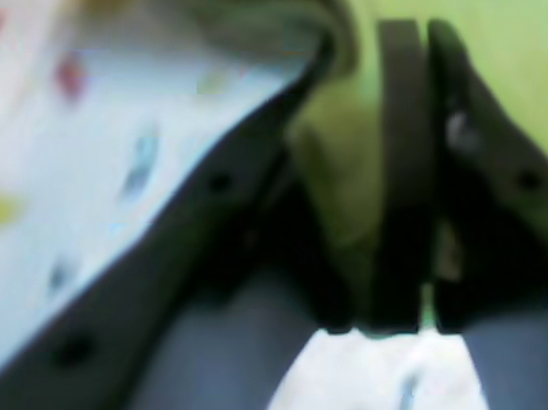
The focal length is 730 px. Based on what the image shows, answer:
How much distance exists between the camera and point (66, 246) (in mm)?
166

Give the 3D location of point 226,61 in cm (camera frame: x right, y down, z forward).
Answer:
(-1.0, -3.2, 16.4)

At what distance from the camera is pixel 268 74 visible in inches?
6.56

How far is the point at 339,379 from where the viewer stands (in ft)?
0.671

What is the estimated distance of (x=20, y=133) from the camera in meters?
0.156

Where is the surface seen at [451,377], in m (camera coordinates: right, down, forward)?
(0.053, 0.050, 0.218)

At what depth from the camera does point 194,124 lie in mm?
168

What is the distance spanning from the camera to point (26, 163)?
6.23 inches

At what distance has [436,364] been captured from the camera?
215 mm

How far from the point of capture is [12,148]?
15.6 centimetres

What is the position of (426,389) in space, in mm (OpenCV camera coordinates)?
(45, 53, 216)

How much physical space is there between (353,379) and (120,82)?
0.337 ft

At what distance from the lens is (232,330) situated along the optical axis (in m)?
0.088
